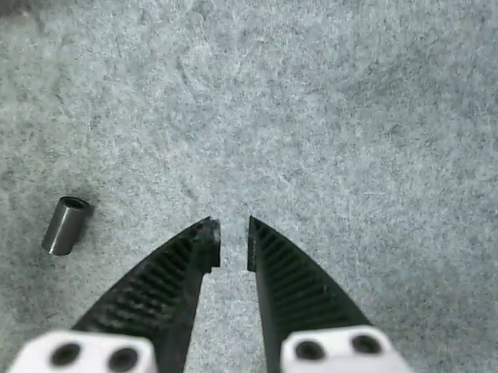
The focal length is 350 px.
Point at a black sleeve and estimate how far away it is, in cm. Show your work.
Location: (67, 225)
Endpoints: (50, 253), (79, 198)
Size in pixels = sqrt((79 - 50)**2 + (253 - 198)**2) = 62 px
Actual size ~ 3.8 cm
Depth = focal length * actual size / size in pixels = 350 * 3.8 / 62 = 21.5 cm
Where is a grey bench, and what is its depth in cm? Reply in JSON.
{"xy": [374, 116], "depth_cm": 20.6}
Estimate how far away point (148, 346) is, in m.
0.072
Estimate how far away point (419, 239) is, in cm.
21.6
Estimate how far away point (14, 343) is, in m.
0.252
